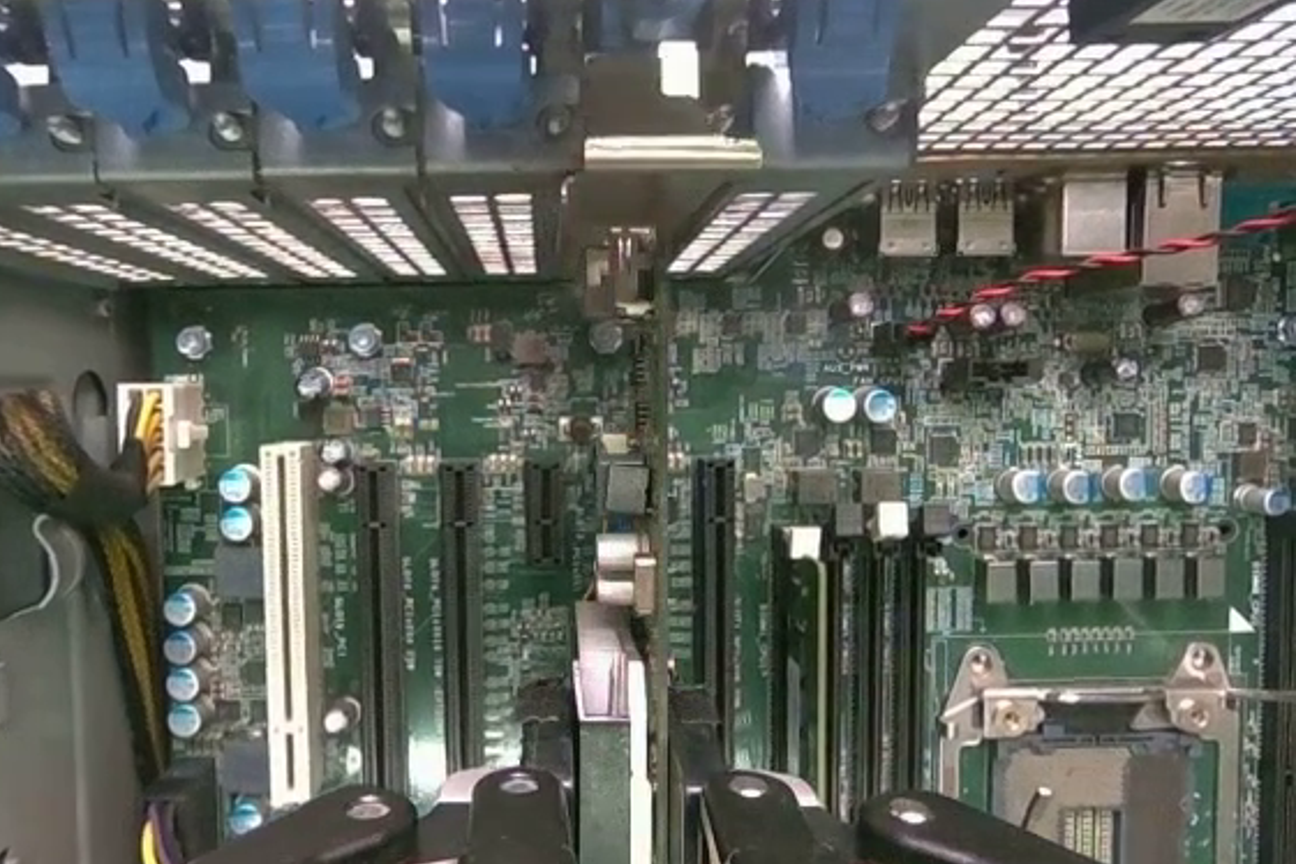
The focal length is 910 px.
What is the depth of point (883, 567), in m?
0.220
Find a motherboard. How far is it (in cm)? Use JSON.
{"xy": [964, 555], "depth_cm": 22.6}
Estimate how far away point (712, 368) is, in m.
0.223
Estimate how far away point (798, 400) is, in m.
0.224
